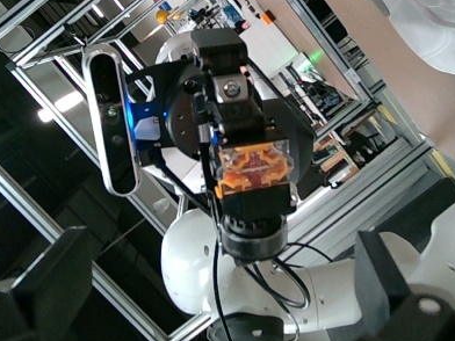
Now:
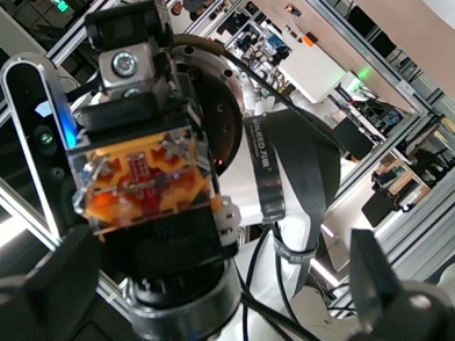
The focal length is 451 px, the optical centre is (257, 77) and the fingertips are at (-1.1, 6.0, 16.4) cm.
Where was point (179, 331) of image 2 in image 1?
[252, 251]
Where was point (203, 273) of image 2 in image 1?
[274, 221]
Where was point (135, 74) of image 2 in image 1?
[237, 95]
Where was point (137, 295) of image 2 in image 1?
[231, 227]
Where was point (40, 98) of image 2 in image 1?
[111, 81]
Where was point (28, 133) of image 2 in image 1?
[100, 108]
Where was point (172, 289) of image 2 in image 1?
[258, 228]
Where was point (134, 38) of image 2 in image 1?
[232, 68]
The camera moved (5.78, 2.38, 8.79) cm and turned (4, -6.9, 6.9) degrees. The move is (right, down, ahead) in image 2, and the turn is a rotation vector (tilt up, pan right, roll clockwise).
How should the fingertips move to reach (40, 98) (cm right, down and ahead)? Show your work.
In image 1: (111, 81)
Lens distortion: small
Without the rotation = (111, 81) rotated by (-4, 6.9, -6.9) degrees = (172, 126)
Parallax in x = 172 - 40 = 132 px
Pixels from centre = 172 - 257 = -85 px
Depth = (focal length * move right - pixels from centre * move ahead) / parallax = (451 * 5.78 - (-85) * 8.79) / 132 = (2606.78 - (-747.15)) / 132 = 3353.93 / 132 = 25.4 cm
Right of the camera = (x - centre x) * depth / focal length = (40 - 257) * 25.4 / 451 = -12.2 cm
Down from the camera = (y - centre y) * depth / focal length = (98 - 77) * 25.4 / 451 = 1.2 cm
From the fingertips = (right, down, depth) - fingertips = (-12.2, 1.2, 25.4) - (-1.1, 6.0, 16.4) = (-11.1, -4.8, 9.0) cm
Between the fingers? no
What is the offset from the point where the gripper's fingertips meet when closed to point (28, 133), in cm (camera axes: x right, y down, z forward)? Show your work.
In image 1: (100, 108)
Lens distortion: small
Without the rotation = (100, 108) rotated by (-4, 6.9, -6.9) degrees = (164, 153)
Parallax in x = 164 - 28 = 136 px
Pixels from centre = 164 - 257 = -93 px
Depth = (focal length * move right - pixels from centre * move ahead) / parallax = (451 * 5.78 - (-93) * 8.79) / 136 = (2606.78 - (-817.47)) / 136 = 3424.25 / 136 = 25.2 cm
Right of the camera = (x - centre x) * depth / focal length = (28 - 257) * 25.2 / 451 = -12.8 cm
Down from the camera = (y - centre y) * depth / focal length = (133 - 77) * 25.2 / 451 = 3.1 cm
From the fingertips = (right, down, depth) - fingertips = (-12.8, 3.1, 25.2) - (-1.1, 6.0, 16.4) = (-11.7, -2.9, 8.8) cm
Between the fingers? no
